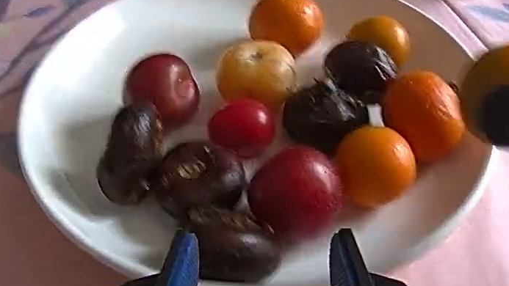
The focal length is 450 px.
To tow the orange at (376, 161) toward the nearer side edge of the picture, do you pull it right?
Yes
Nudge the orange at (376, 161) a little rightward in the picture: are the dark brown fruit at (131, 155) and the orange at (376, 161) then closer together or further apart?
Further apart
